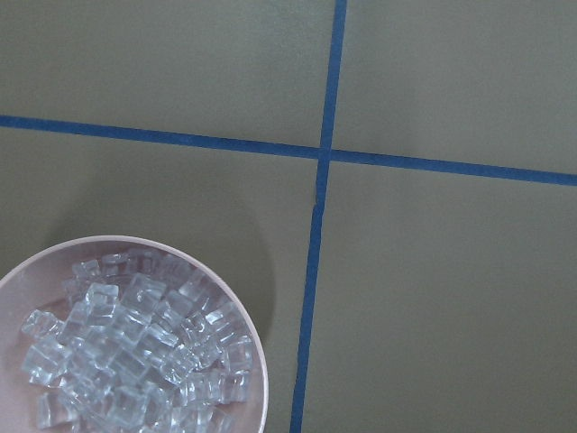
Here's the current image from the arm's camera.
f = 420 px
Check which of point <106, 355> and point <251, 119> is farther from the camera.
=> Point <251, 119>
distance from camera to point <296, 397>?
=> 36.8 cm
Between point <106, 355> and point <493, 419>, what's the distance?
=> 33.3 cm
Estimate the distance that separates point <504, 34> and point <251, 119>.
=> 23.4 cm
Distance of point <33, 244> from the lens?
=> 36.2 cm
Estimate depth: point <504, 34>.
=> 36.5 cm
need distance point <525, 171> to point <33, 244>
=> 43.5 cm
